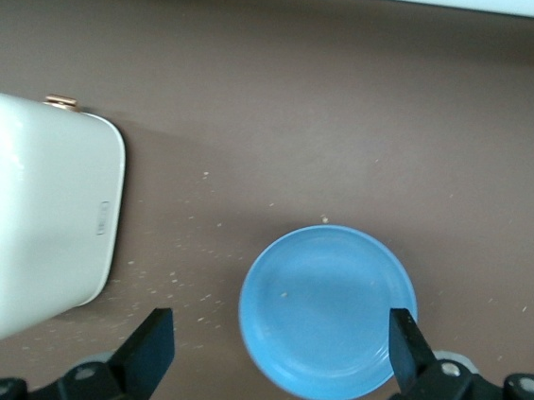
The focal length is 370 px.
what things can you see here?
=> a blue plate, a white rounded appliance, crumbs and black gripper fingers
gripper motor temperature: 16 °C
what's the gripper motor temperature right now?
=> 16 °C
Is it a move to the right to line the TCP up with the white toaster seen at (x=53, y=220)? (Y/N)
=> N
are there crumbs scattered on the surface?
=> yes, there are small pale crumbs scattered on it.
fingertips to the white toaster seen at (x=53, y=220), forward component along the gripper's pointing direction only? Tell me briefly.
=> 0.173 meters along the approach axis.
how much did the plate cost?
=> can't tell from the photo
Estimate the distance from the fingertips to the empty blue plate seen at (x=326, y=310). Tell me briefly.
=> The gap is 0.284 meters.
